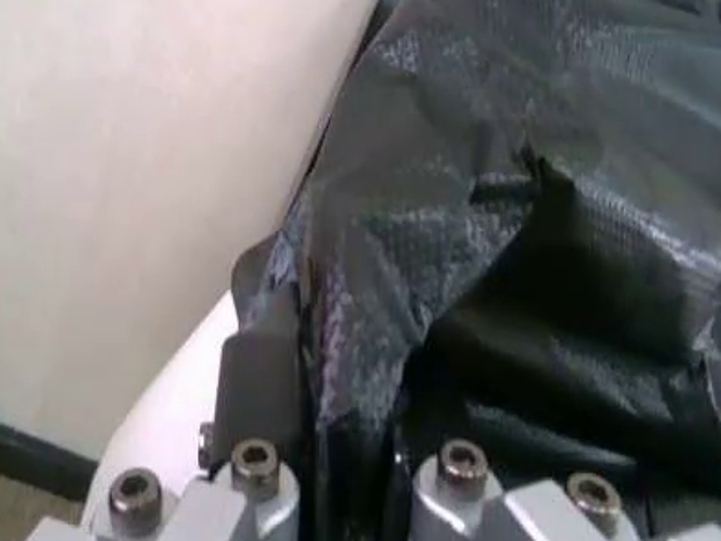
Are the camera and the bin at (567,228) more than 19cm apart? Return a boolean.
False
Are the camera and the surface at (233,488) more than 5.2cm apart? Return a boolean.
True
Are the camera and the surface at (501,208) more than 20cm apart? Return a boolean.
False
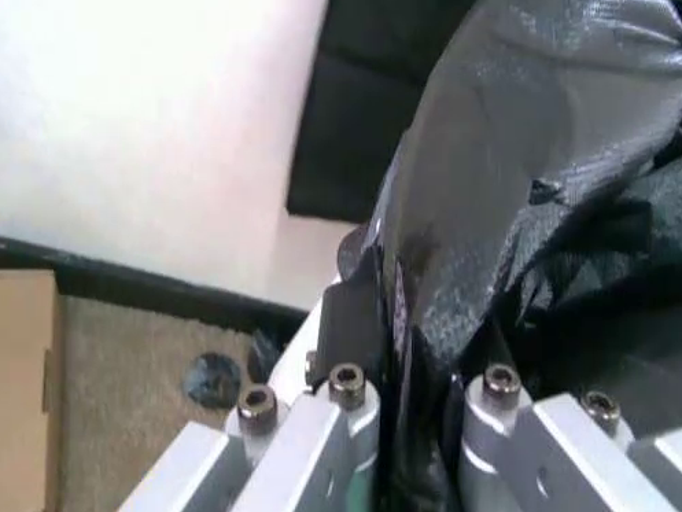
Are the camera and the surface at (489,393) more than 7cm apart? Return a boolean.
True
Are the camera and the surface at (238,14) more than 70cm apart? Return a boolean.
False
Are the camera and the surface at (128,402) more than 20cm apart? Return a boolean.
True
